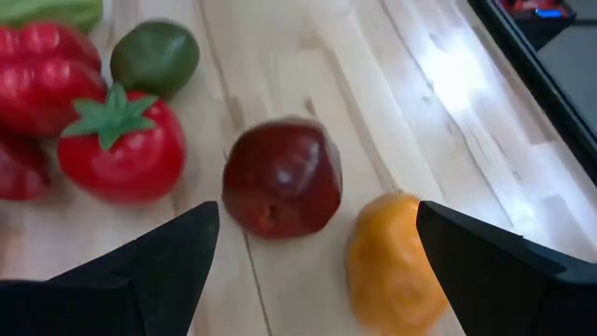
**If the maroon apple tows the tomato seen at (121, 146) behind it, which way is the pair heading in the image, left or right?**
right

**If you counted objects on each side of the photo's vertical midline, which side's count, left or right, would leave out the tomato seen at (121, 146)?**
right

